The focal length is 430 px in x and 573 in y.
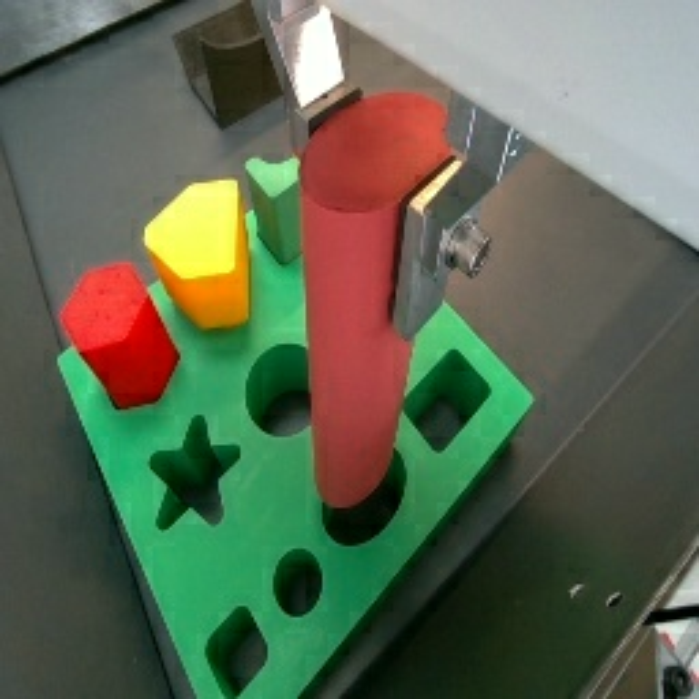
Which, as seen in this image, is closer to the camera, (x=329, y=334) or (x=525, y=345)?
(x=329, y=334)

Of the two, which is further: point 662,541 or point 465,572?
point 465,572

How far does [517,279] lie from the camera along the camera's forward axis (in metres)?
0.38

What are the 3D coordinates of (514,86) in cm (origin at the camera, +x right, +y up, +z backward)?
(3.0, 3.4, -7.2)

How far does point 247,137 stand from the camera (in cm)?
46.5

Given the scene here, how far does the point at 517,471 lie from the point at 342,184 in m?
0.24

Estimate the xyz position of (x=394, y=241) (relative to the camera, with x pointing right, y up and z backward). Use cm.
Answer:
(1.6, 2.5, -13.1)

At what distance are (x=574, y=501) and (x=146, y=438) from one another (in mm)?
255

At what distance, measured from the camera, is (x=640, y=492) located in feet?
0.62

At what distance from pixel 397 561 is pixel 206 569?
10.6 cm

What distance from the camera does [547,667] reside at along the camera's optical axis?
0.473ft

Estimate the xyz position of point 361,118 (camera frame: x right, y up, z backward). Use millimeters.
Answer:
(7, 57, -138)

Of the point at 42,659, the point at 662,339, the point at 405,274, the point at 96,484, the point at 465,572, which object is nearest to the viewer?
the point at 405,274

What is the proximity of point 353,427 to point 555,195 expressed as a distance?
0.34m

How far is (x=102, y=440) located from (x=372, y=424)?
0.19m

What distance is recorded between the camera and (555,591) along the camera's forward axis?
178mm

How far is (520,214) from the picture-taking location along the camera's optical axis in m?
0.41

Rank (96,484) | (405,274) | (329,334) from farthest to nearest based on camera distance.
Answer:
(96,484) > (329,334) > (405,274)

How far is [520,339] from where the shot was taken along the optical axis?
0.35m

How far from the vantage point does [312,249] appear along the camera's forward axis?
0.13m

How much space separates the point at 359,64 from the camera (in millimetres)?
517

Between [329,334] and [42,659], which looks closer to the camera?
[329,334]

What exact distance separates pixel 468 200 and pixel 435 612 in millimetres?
210
